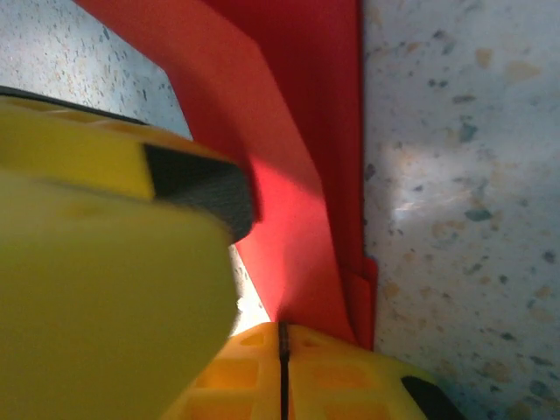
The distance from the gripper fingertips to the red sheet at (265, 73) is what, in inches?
Roughly 2.7 in.
